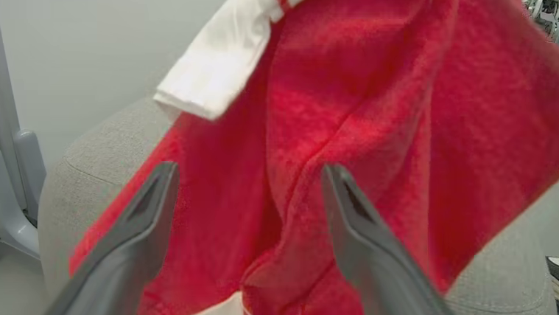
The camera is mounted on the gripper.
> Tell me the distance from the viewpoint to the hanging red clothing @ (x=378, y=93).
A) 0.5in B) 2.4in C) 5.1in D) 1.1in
C)
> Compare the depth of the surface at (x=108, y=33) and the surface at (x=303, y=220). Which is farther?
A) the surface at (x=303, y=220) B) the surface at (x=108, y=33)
B)
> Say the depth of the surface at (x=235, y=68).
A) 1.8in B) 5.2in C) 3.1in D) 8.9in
B)
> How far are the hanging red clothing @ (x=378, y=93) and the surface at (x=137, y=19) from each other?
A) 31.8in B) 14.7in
A)
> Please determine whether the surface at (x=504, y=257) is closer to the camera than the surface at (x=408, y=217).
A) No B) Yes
A)
